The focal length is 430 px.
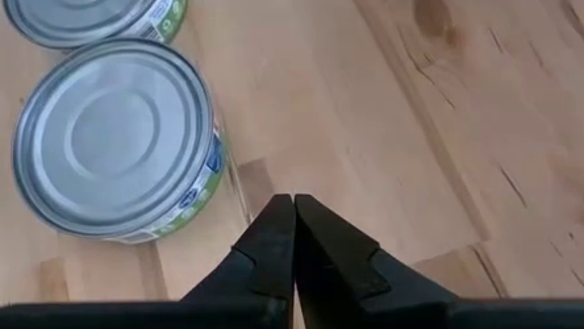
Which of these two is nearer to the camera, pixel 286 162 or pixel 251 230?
pixel 251 230

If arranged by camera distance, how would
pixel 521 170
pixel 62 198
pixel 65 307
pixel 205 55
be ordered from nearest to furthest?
pixel 65 307 → pixel 62 198 → pixel 521 170 → pixel 205 55

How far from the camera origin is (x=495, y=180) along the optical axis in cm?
18.4

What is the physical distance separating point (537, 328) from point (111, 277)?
184mm

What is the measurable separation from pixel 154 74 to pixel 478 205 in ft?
0.477

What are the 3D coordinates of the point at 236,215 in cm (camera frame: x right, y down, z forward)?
(-2.5, 2.2, 18.9)

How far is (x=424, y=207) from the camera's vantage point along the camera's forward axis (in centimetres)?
18.3

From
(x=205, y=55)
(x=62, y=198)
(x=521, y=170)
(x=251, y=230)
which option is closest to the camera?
(x=251, y=230)

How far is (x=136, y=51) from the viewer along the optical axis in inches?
7.01

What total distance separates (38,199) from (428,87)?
0.569ft

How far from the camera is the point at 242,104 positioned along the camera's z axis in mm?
203

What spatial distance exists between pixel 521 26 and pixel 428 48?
0.142ft

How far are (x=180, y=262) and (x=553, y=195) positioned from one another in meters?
0.157

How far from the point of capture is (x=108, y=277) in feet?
0.612

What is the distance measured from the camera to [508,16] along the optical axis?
0.203 meters

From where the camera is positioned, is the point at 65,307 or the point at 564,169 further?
the point at 564,169

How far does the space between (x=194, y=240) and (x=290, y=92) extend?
0.081 m

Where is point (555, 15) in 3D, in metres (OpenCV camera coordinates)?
(0.121, -0.069, 0.201)

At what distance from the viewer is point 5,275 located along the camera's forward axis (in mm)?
190

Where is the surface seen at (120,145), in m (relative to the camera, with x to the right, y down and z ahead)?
(-0.070, -0.008, 0.168)

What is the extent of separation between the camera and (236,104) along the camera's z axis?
203mm

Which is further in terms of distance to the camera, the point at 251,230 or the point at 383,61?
the point at 383,61

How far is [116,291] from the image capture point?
0.185 metres
